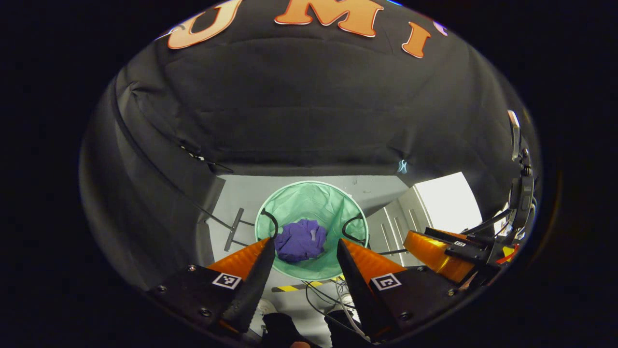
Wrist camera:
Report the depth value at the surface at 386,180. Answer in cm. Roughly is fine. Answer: Roughly 117 centimeters.
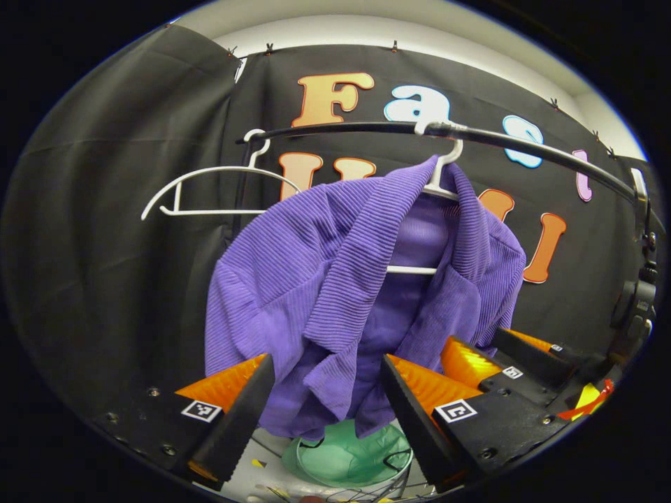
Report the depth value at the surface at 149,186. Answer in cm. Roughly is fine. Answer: Roughly 46 centimeters.
